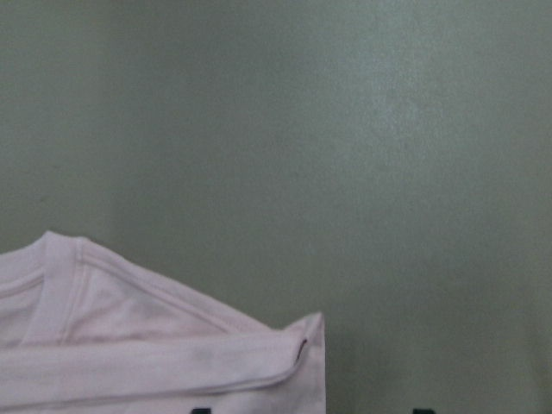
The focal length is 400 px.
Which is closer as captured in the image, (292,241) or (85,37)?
(292,241)

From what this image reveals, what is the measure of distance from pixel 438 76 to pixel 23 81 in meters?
0.259

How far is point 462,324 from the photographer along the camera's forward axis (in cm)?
20.1

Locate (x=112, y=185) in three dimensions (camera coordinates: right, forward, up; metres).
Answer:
(-0.097, 0.236, 0.012)

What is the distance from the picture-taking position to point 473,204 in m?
0.213

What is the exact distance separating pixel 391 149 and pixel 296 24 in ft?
0.324

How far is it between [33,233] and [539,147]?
0.953 ft

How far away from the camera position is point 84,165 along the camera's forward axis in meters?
0.241

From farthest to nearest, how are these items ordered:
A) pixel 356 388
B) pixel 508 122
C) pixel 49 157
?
pixel 49 157, pixel 508 122, pixel 356 388

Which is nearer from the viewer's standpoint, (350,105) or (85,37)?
(350,105)

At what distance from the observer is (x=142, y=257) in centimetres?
22.4

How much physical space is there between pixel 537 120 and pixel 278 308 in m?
0.175

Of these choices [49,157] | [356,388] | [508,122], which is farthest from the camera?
[49,157]

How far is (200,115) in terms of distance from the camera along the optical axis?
240mm

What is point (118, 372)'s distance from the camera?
209 mm

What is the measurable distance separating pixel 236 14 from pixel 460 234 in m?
0.188

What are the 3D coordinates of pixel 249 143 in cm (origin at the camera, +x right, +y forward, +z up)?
(-1.6, 23.3, 3.6)

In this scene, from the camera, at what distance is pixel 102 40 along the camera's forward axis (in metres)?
0.259

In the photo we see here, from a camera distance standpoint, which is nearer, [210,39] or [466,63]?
[466,63]

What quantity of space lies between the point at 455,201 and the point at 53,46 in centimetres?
26.9

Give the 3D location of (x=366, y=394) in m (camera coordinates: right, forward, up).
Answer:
(0.044, 0.199, -0.094)

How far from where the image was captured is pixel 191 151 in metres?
0.235

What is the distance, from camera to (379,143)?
0.225 metres
